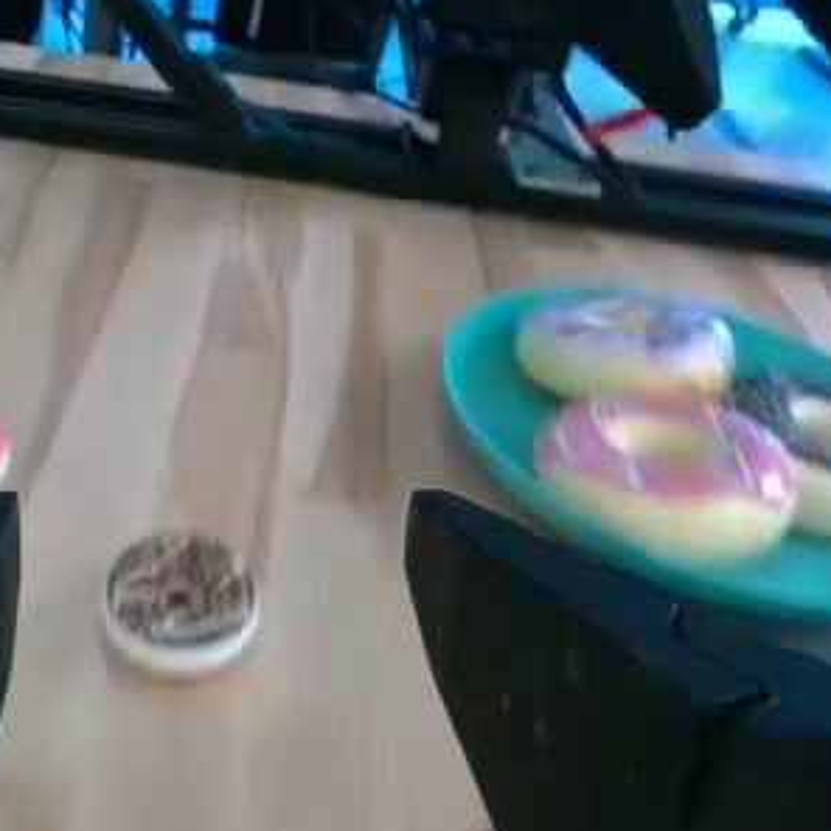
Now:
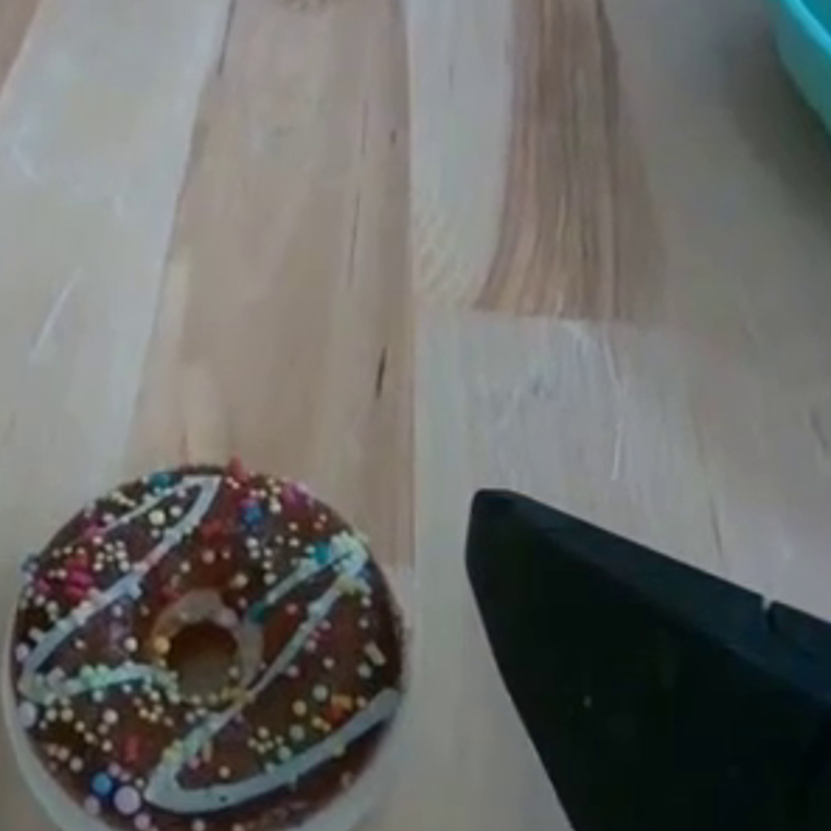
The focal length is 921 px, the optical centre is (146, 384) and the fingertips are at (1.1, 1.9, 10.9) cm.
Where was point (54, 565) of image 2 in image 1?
[124, 559]
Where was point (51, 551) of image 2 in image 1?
[122, 555]
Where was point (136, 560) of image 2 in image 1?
[157, 560]
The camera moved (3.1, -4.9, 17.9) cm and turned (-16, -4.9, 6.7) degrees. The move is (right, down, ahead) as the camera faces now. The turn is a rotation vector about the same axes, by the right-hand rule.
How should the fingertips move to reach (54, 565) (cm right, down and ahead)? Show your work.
Match in image 1: (124, 559)
Lens distortion: small
Corrected for the turn = (124, 559) rotated by (16, 4.9, -6.7) degrees = (208, 297)
Parallax in y = 297 - 565 = -268 px
Pixels from centre = 297 - 384 = -87 px
Depth = (focal length * move down - pixels from centre * move ahead) / parallax = (921 * (-4.9) - (-87) * 17.9) / (-268) = (-4512.9 - (-1557.3)) / (-268) = -2955.6 / (-268) = 11.0 cm
Right of the camera = (x - centre x) * depth / focal length = (54 - 146) * 11.0 / 921 = -1.1 cm
Down from the camera = (y - centre y) * depth / focal length = (565 - 384) * 11.0 / 921 = 2.2 cm
Offset = (right, down, depth) - fingertips = (-1.1, 2.2, 11.0) - (1.1, 1.9, 10.9) = (-2.2, 0.3, 0.1) cm
Between the fingers? maybe
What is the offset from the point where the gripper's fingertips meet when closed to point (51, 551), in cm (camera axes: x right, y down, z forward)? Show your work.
Match in image 1: (122, 555)
Lens distortion: small
Corrected for the turn = (122, 555) rotated by (16, 4.9, -6.7) degrees = (206, 293)
Parallax in y = 293 - 551 = -258 px
Pixels from centre = 293 - 384 = -91 px
Depth = (focal length * move down - pixels from centre * move ahead) / parallax = (921 * (-4.9) - (-91) * 17.9) / (-258) = (-4512.9 - (-1628.9)) / (-258) = -2884 / (-258) = 11.2 cm
Right of the camera = (x - centre x) * depth / focal length = (51 - 146) * 11.2 / 921 = -1.2 cm
Down from the camera = (y - centre y) * depth / focal length = (551 - 384) * 11.2 / 921 = 2.0 cm
Offset = (right, down, depth) - fingertips = (-1.2, 2.0, 11.2) - (1.1, 1.9, 10.9) = (-2.3, 0.1, 0.3) cm
Between the fingers? maybe
